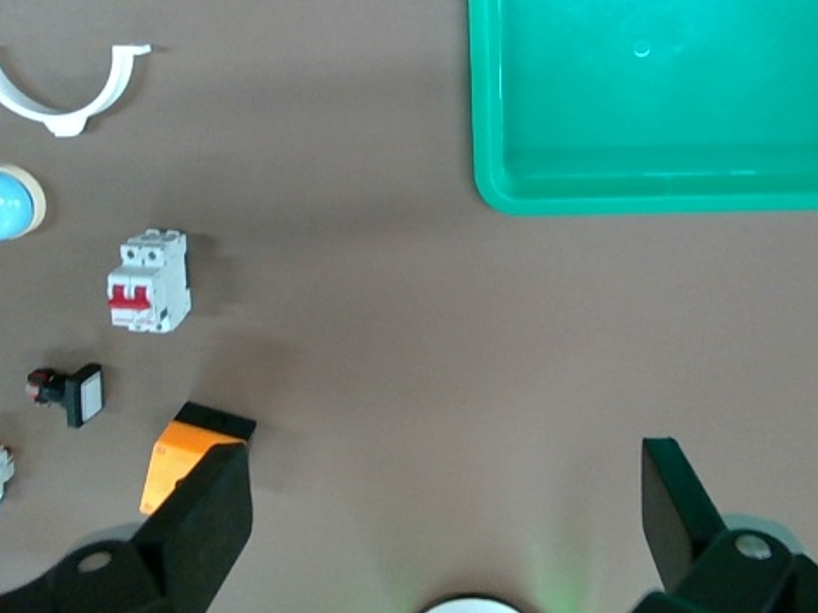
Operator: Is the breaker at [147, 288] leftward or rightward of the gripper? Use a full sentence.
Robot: Relative to the gripper, the breaker at [147, 288] is on the left.
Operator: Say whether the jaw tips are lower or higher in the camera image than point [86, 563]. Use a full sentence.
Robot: The jaw tips are higher in the camera image.
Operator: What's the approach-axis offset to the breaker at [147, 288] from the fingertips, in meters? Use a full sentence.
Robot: In the gripper's forward direction, the gap from the tips to the breaker at [147, 288] measures 0.363 m.
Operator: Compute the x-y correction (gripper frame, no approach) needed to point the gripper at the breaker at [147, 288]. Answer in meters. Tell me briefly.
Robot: Move 0.258 m left and 0.045 m down.
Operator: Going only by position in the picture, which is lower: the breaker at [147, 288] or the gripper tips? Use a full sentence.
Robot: In the picture, the gripper tips appear lower than the breaker at [147, 288].
